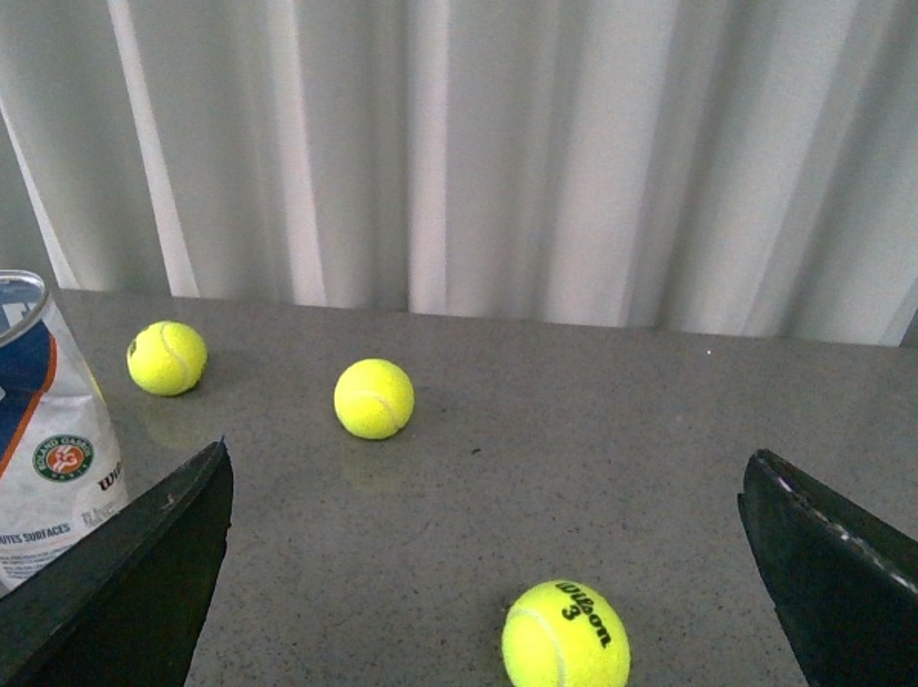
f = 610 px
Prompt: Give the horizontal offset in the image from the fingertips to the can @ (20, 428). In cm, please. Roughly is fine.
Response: left by 21 centimeters

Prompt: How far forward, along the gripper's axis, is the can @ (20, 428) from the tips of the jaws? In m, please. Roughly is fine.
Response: 0.15 meters

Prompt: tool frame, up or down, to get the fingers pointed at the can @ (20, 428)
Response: down

